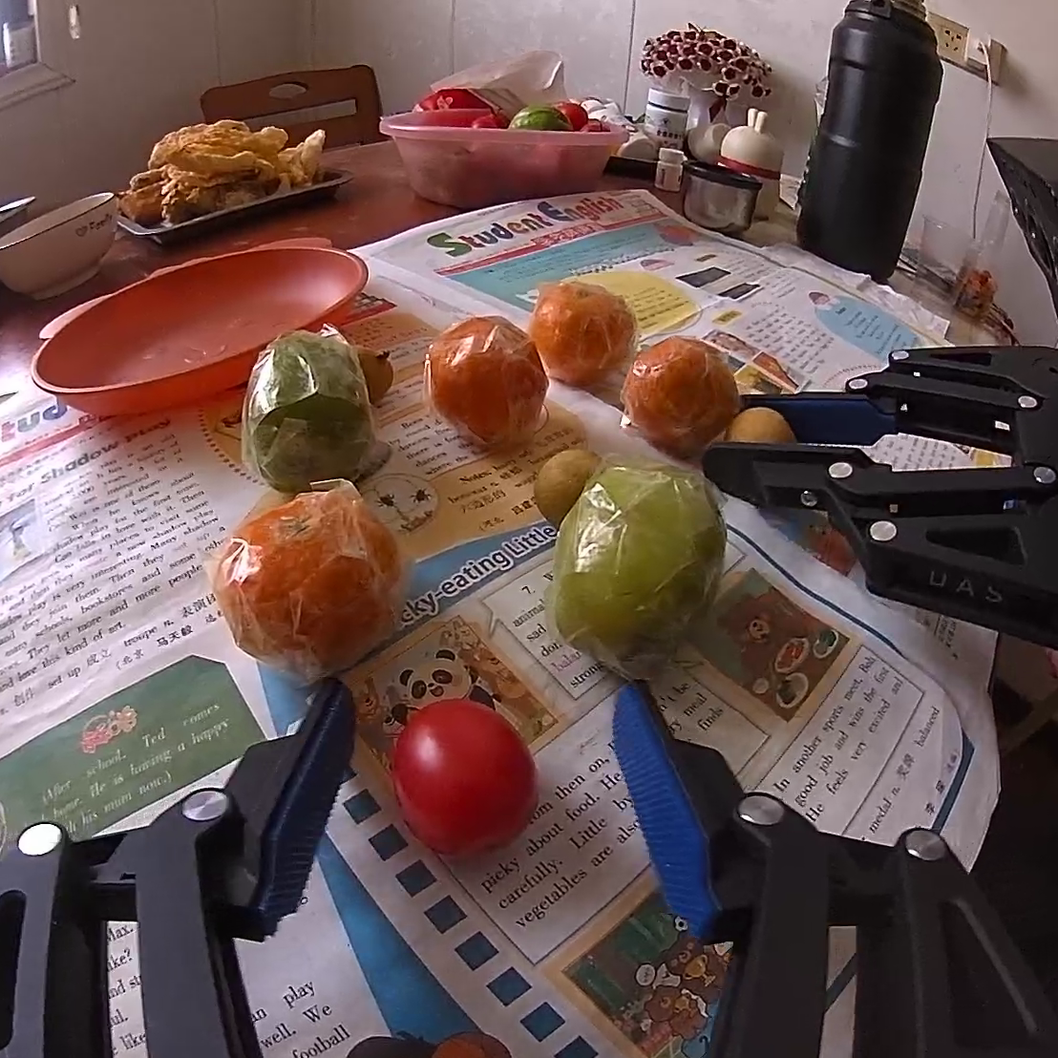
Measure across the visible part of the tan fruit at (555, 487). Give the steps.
Physical size ≈ 2.1 cm
Edge pixels: (539, 513), (581, 449)
Apparent size = √((581 − 539)² + (513 − 449)²) = 77 px
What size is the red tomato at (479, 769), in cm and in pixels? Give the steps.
Physical size ≈ 2.4 cm
Edge pixels: (397, 797), (529, 753)
Apparent size = √((529 − 397)² + (797 − 753)²) = 139 px
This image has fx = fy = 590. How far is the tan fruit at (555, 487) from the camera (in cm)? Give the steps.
Distance from the camera = focal length × physical size ÷ apparent size = 590 × 2.1 ÷ 77 = 16.1 cm
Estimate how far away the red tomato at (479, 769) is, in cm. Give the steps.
Distance from the camera = focal length × physical size ÷ apparent size = 590 × 2.4 ÷ 139 = 10.2 cm
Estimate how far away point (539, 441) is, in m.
0.197
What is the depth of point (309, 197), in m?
0.429
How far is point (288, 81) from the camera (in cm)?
89.8
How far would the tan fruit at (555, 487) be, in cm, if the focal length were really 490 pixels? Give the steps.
Distance from the camera = focal length × physical size ÷ apparent size = 490 × 2.1 ÷ 77 = 13.4 cm
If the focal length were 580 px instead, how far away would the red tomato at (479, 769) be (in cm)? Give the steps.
Distance from the camera = focal length × physical size ÷ apparent size = 580 × 2.4 ÷ 139 = 10.0 cm
